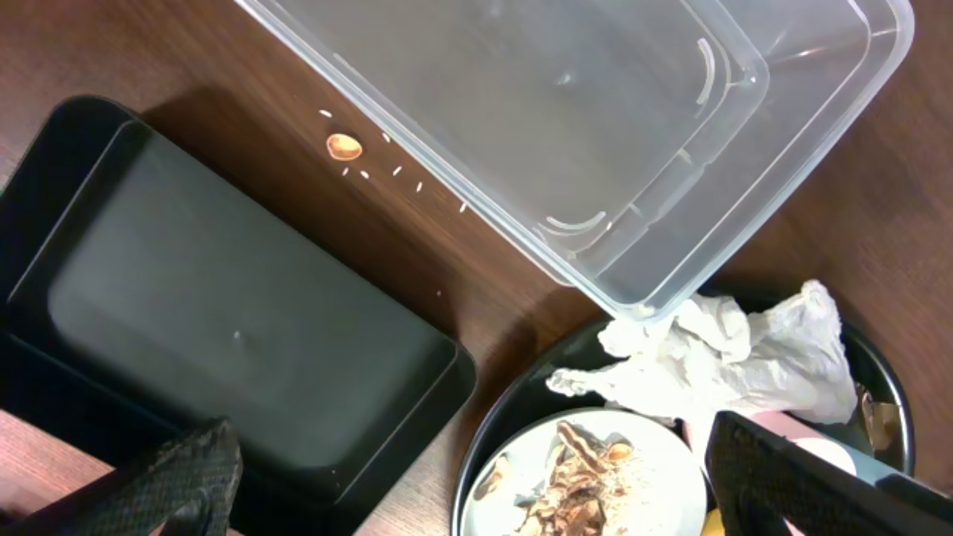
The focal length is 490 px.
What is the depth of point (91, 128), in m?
0.267
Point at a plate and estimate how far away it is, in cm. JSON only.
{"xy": [670, 503], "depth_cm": 36.7}
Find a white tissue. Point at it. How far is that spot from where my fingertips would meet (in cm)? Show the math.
Where the fingertips would meet: pixel (474, 439), depth ~ 9.5 cm
White tissue: pixel (716, 359), depth ~ 31.7 cm
Forward = object depth - fingertip depth = 31.7 - 9.5 = 22.2 cm
Right of the fingertips ~ 15.8 cm
Down from the fingertips ~ 2.6 cm
Straight-line distance = sqrt(forward**2 + right**2 + down**2) = sqrt(22.2**2 + 15.8**2 + 2.6**2) = 27.4 cm
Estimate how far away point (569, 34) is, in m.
0.294
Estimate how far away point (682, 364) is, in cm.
31.9
